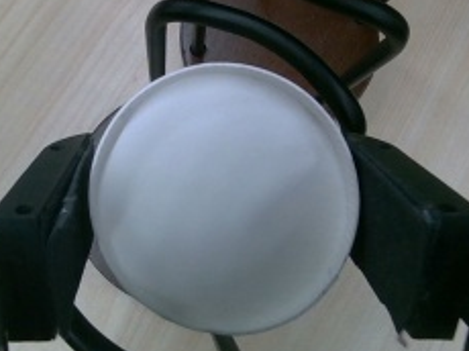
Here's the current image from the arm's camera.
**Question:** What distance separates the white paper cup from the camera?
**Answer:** 8.4 cm

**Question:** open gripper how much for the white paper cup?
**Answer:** 5.1 cm

